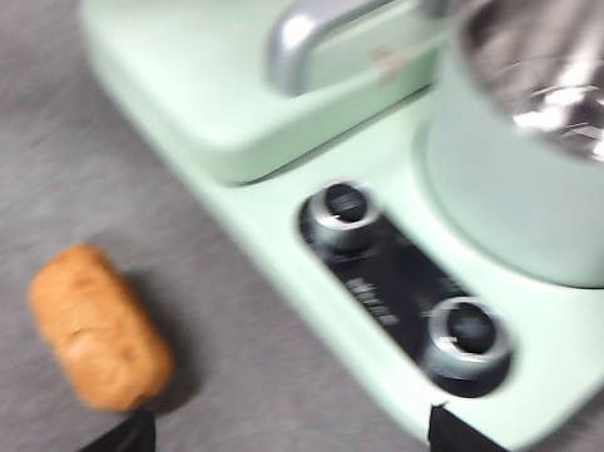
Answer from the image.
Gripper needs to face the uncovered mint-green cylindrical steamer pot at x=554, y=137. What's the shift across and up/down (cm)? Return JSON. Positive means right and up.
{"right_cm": 10.3, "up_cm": 4.8}

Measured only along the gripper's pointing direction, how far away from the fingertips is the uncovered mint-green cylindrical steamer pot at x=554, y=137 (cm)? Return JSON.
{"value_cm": 12.7}

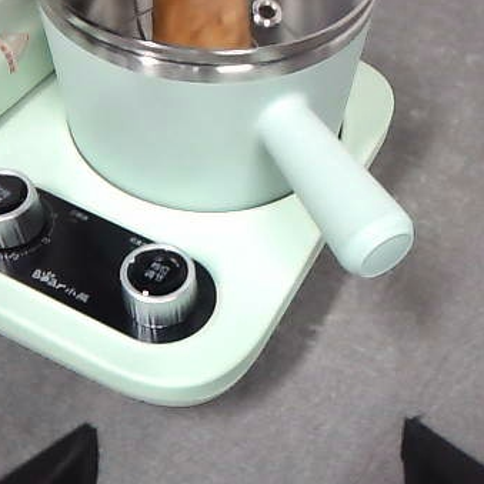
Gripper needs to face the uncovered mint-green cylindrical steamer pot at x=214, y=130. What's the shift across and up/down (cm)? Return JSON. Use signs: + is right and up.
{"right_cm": -1.5, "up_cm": 3.5}

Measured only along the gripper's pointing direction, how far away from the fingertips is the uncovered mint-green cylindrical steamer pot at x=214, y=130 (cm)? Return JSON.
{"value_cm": 18.4}

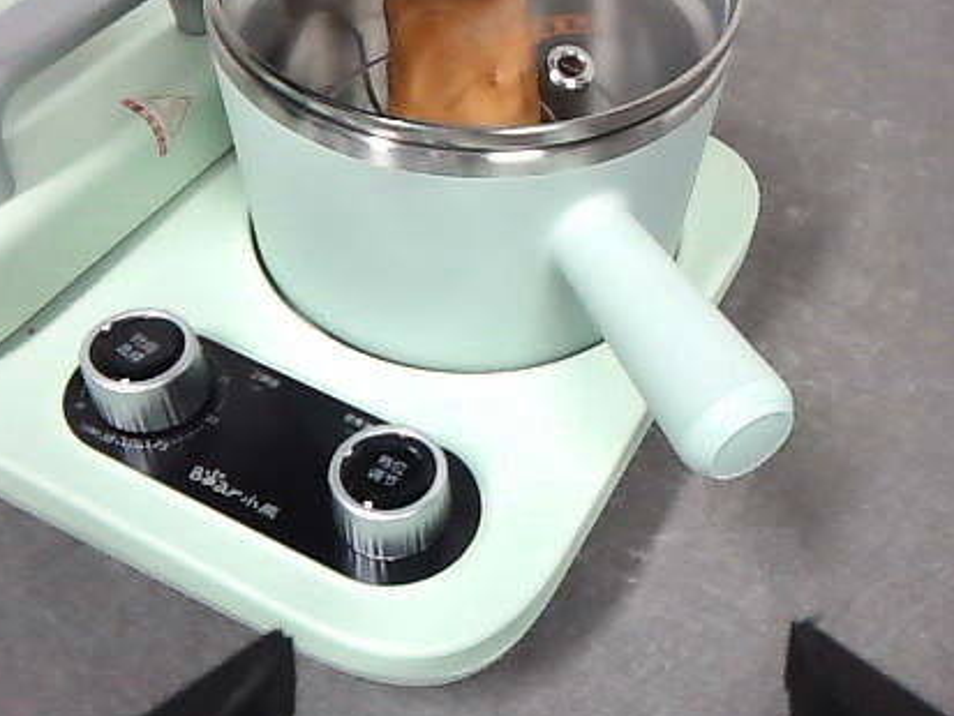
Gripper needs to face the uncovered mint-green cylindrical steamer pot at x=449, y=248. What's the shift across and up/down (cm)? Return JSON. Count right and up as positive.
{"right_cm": -2.5, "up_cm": 1.0}

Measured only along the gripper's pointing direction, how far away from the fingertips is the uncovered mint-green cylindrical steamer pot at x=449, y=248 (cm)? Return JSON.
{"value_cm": 18.4}

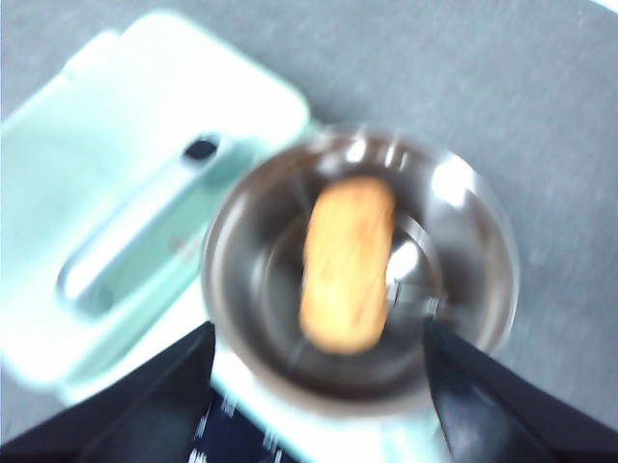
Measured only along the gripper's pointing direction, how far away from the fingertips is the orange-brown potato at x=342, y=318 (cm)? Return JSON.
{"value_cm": 8.5}

